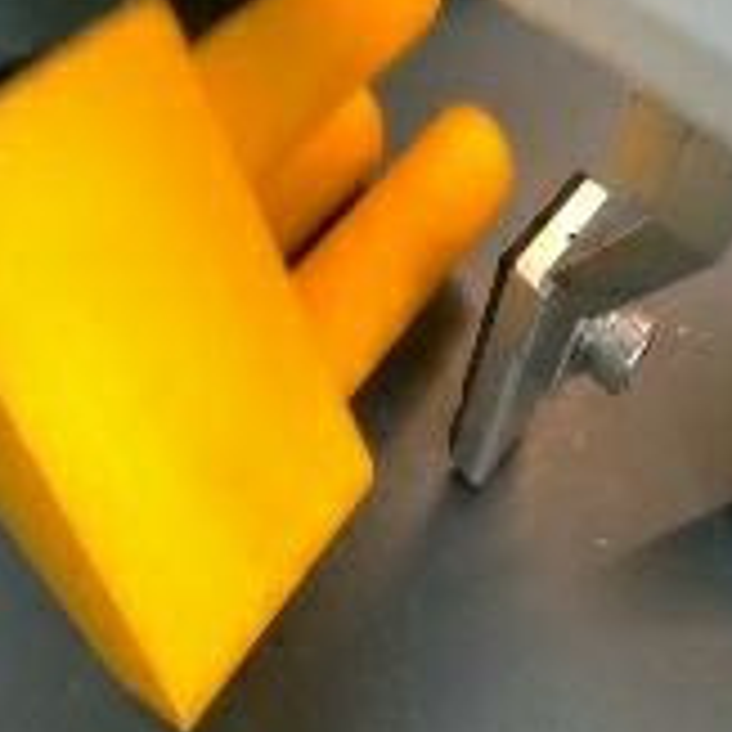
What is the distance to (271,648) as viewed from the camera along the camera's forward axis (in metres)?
0.12

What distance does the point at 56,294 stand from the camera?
7.9 centimetres

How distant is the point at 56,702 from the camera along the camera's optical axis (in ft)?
0.36

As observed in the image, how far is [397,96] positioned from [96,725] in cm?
13.4

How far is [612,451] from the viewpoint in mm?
142

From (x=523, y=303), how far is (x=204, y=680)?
0.212 feet

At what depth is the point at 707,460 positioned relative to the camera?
14.3 centimetres

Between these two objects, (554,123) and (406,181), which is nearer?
(406,181)

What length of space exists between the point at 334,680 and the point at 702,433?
0.08m

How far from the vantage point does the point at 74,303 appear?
8.0cm

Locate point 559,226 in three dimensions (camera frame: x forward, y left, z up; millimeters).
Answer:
(116, -30, 16)

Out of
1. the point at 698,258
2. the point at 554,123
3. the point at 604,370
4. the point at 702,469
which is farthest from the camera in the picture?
the point at 554,123

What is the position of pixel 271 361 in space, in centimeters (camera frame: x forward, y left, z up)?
(9.7, 1.3, 0.0)

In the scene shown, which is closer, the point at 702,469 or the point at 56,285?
the point at 56,285

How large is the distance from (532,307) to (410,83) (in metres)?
0.09

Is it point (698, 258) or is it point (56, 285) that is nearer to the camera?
point (56, 285)

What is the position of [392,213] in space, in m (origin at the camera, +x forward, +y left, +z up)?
(0.126, -0.004, 0.020)

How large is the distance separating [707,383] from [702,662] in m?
0.04

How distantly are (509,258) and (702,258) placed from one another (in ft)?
0.09

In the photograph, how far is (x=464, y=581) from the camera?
128mm

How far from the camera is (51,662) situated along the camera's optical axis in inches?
4.49

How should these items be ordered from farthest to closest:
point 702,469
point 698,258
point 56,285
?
point 702,469, point 698,258, point 56,285

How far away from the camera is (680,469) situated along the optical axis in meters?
0.14
